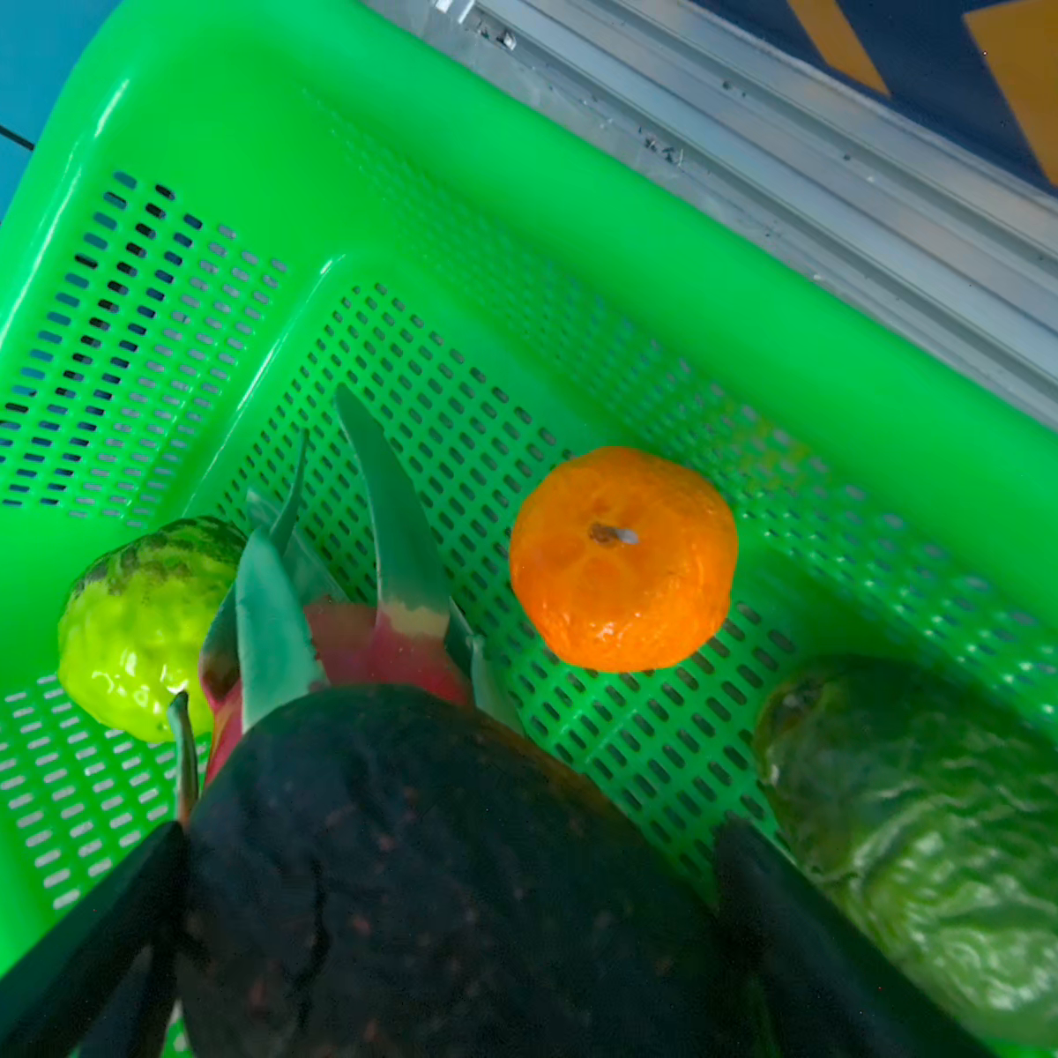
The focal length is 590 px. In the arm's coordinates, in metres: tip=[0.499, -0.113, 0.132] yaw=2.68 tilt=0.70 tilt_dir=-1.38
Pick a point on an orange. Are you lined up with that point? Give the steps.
Orange: at (623, 545)
Where the gripper would land if lowered straight down: (608, 698)
Offset right in the image ≈ 0.014 m
Offset up in the image ≈ 0.045 m
Image right, in the arm's axes = (cos(yaw), sin(yaw)) = (cos(2.68), sin(2.68)) = (-0.895, 0.445)
Image up, in the arm's axes = (-sin(yaw), cos(yaw)) = (-0.445, -0.895)
Move = offset right * image right + offset up * image up = 0.014 * (-0.895, 0.445) + 0.045 * (-0.445, -0.895) = (-0.033, -0.034) m
New position = tip + move = (0.499, -0.113) + (-0.033, -0.034) = (0.466, -0.147) m
Length of the move = sqrt((-0.033)^2 + (-0.034)^2) = 0.047 m
Lined up (within 0.02 m)? 0.047 >= 0.02, so no
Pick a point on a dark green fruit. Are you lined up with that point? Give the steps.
Dark green fruit: at (970, 846)
Where the gripper would land if lowered straight down: (608, 698)
Offset right in the image ≈ 0.079 m
Offset up in the image ≈ -0.009 m
Image right, in the arm's axes = (cos(yaw), sin(yaw)) = (cos(2.68), sin(2.68)) = (-0.895, 0.445)
Image up, in the arm's axes = (-sin(yaw), cos(yaw)) = (-0.445, -0.895)
Move = offset right * image right + offset up * image up = 0.079 * (-0.895, 0.445) + (-0.009) * (-0.445, -0.895) = (-0.067, 0.043) m
New position = tip + move = (0.499, -0.113) + (-0.067, 0.043) = (0.432, -0.070) m
Length of the move = sqrt((-0.067)^2 + 0.043^2) = 0.080 m
Lined up (within 0.02 m)? 0.080 >= 0.02, so no
